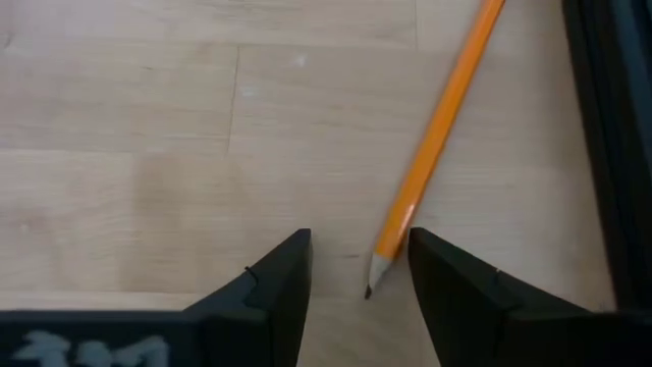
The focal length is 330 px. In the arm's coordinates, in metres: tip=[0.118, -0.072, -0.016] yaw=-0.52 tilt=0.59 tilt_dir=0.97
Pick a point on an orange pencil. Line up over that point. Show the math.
Orange pencil: pixel (438, 138)
Spot straight below the gripper: (359, 241)
Error right in the image ≈ 0.027 m
Error up in the image ≈ 0.035 m
Image right, in the arm's axes = (cos(yaw), sin(yaw)) = (cos(-0.52), sin(-0.52)) = (0.868, -0.497)
Image up, in the arm's axes = (-sin(yaw), cos(yaw)) = (0.497, 0.868)
Move = error right × image right + error up × image up = 0.027 × (0.868, -0.497) + 0.035 × (0.497, 0.868) = (0.041, 0.017) m
New position = tip + move = (0.118, -0.072) + (0.041, 0.017) = (0.159, -0.055) m
Length of the move = √(0.041² + 0.017²) = 0.044 m
Already lined up (within 0.02 m)? 0.044 ≥ 0.02, so no
